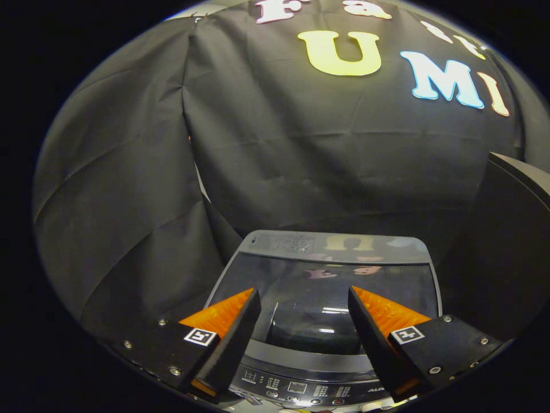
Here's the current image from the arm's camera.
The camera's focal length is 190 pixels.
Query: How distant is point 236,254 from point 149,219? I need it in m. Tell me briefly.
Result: Around 0.416 meters, point to point.
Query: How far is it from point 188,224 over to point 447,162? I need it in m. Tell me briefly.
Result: approx 1.058 meters
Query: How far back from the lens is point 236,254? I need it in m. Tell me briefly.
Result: 0.355 meters, roughly.
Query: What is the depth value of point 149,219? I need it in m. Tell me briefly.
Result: It's roughly 0.545 meters from the lens.
